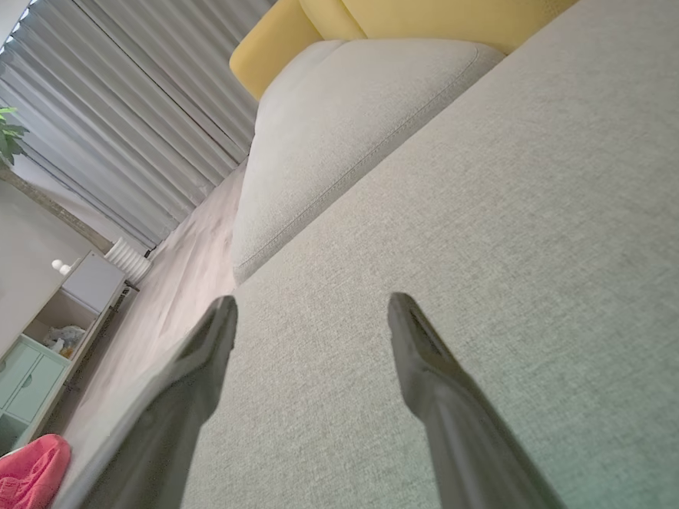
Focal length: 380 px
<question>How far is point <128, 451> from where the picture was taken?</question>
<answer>5.8cm</answer>
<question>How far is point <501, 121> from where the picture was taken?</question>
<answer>29.6cm</answer>
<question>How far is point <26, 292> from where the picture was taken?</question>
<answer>247.8cm</answer>
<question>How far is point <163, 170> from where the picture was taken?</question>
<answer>357.7cm</answer>
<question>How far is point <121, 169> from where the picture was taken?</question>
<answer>350.8cm</answer>
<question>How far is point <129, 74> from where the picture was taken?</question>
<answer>317.3cm</answer>
